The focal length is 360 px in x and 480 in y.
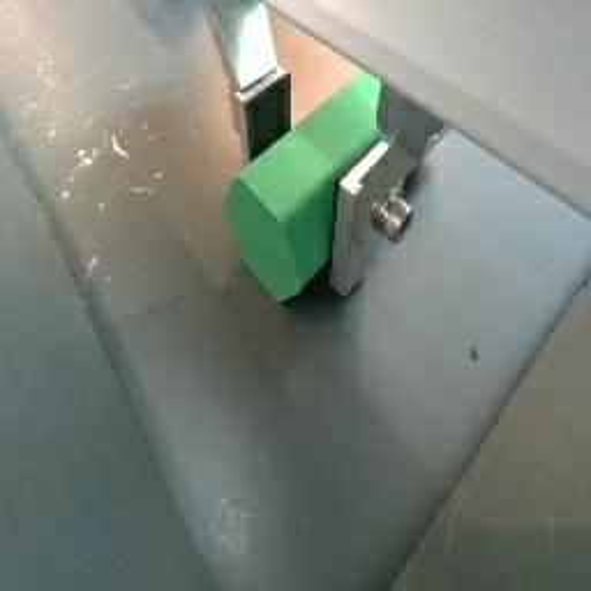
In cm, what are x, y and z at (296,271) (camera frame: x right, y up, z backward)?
(0.3, 0.6, -12.9)

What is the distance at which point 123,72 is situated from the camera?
0.20m

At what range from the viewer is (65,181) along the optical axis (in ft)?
0.53

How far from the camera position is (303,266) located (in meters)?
0.13

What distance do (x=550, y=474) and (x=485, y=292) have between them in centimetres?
6.5

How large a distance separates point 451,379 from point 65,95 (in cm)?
21.0

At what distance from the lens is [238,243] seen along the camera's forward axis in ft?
0.48

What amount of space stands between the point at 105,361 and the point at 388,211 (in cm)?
9.9

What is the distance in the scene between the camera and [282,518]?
0.11 metres

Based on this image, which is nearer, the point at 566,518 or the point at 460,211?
the point at 566,518

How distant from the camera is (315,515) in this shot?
4.36 inches

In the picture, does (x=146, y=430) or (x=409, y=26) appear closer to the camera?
(x=409, y=26)

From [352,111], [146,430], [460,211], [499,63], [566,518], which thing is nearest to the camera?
[499,63]

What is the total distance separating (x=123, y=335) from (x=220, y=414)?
0.143 feet

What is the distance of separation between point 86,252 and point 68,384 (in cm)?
5.8

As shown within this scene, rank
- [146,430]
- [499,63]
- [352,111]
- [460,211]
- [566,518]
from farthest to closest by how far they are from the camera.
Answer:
[460,211], [352,111], [146,430], [566,518], [499,63]

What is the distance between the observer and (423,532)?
110mm

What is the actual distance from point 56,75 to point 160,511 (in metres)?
0.19

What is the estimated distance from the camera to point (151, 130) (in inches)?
7.01

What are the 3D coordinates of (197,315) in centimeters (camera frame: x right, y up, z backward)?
(-3.5, -0.6, -13.7)

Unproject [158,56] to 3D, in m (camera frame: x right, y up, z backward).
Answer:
(-0.074, 0.102, -0.203)

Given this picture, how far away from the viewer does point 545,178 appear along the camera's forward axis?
62 millimetres

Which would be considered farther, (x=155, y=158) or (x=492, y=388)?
(x=155, y=158)
